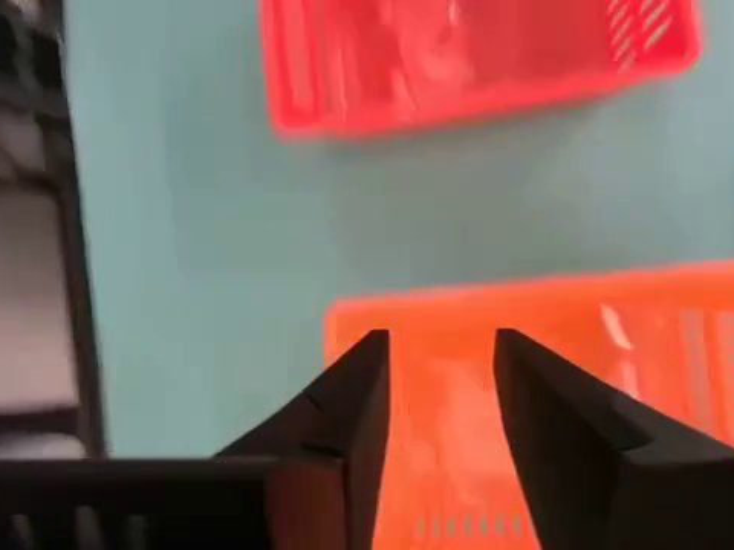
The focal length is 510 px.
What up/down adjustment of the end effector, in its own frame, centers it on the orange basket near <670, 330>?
down 4.1 centimetres

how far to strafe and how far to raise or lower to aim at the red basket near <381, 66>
left 2.2 centimetres / up 6.2 centimetres

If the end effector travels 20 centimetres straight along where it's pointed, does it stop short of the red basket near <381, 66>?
no

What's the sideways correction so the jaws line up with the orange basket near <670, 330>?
right 9.9 centimetres

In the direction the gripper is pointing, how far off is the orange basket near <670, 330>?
approx. 9.0 centimetres

